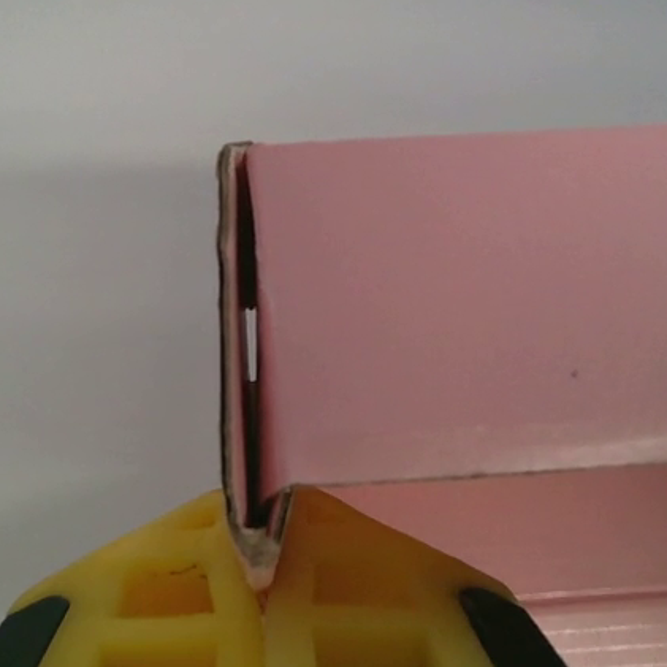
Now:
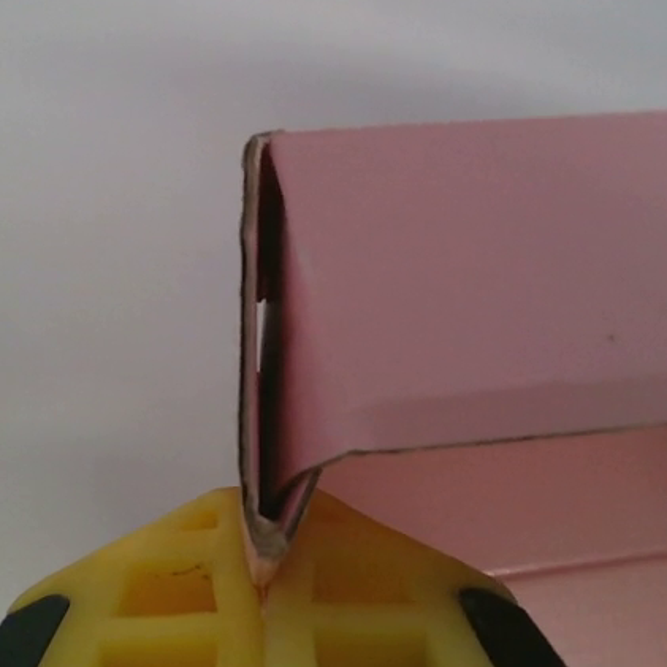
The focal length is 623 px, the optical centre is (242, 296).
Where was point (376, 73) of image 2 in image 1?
[195, 75]
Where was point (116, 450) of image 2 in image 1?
[51, 472]
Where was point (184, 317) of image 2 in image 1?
[82, 329]
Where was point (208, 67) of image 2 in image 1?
[37, 99]
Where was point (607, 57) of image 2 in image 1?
[385, 26]
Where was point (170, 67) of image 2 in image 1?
out of view
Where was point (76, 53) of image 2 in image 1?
out of view
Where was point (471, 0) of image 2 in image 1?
out of view
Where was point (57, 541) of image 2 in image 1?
[16, 578]
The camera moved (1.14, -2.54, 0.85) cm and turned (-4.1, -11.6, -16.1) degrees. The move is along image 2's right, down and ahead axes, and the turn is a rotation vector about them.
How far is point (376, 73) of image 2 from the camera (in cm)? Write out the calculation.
Match in image 1: (195, 75)
Lens distortion: small
With the camera's turn undone = (195, 75) rotated by (4.1, 11.6, 16.1) degrees = (393, 33)
Shift in y = 33 - 73 = -40 px
Pixels from centre = 33 - 296 = -263 px
Depth = (focal length · move down - pixels from centre · move ahead) / shift = (623 · (-2.54) - (-263) · 0.85) / (-40) = (-1582.42 - (-223.55)) / (-40) = -1358.87 / (-40) = 34.0 cm
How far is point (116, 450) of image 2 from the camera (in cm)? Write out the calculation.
Match in image 1: (51, 472)
Lens distortion: small
With the camera's turn undone = (51, 472) rotated by (4.1, 11.6, 16.1) degrees = (151, 379)
Shift in y = 379 - 450 = -71 px
Pixels from centre = 379 - 296 = 83 px
Depth = (focal length · move down - pixels from centre · move ahead) / shift = (623 · (-2.54) - 83 · 0.85) / (-71) = (-1582.42 - 70.55) / (-71) = -1652.97 / (-71) = 23.3 cm
